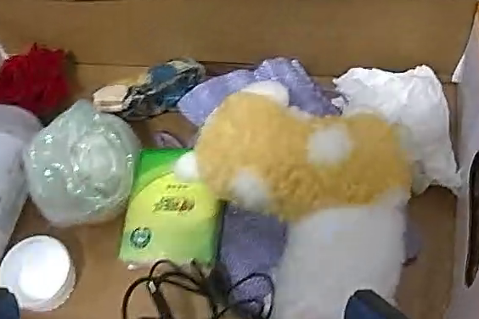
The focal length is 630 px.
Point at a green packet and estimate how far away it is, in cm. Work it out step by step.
Location: (171, 214)
Endpoints: (128, 204), (220, 212)
Span in the image = sqrt((220 - 128)**2 + (212 - 204)**2) = 92 px
True span ~ 4.9 cm
Depth = focal length * true span / span in the image = 630 * 4.9 / 92 = 33.6 cm
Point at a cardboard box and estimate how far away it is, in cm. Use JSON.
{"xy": [114, 30], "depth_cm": 39.5}
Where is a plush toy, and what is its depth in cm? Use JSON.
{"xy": [331, 176], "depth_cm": 27.5}
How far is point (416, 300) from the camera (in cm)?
28.9
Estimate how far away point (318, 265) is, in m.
0.26
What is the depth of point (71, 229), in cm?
35.2
